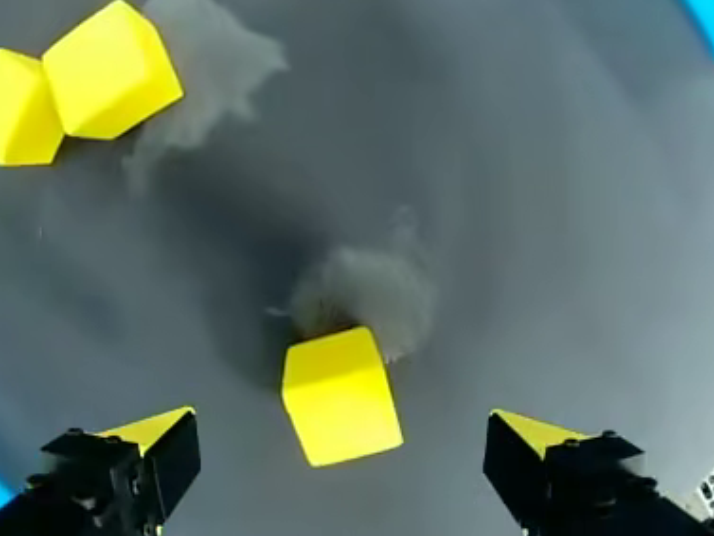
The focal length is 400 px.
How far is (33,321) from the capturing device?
121mm

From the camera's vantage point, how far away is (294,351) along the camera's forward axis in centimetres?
13.0

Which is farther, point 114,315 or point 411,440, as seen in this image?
point 411,440

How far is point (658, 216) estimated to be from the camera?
14.0cm

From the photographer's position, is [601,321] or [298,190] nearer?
[298,190]

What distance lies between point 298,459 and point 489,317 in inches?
3.66

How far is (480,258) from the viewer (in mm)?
135

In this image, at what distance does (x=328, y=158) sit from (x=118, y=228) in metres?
0.076

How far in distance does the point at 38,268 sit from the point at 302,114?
0.378 feet

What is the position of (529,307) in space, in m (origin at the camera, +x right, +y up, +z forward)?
(0.066, -0.015, 0.141)

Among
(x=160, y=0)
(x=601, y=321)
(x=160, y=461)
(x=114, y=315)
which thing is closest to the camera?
(x=160, y=461)

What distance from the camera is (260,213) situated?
0.405ft

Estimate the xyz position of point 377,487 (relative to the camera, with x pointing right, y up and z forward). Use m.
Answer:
(0.010, -0.095, 0.154)

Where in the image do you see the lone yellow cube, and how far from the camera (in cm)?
[341, 396], 10.7 cm

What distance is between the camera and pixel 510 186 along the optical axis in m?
0.130

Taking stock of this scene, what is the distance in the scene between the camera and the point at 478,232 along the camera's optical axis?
0.435ft

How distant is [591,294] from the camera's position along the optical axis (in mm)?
144
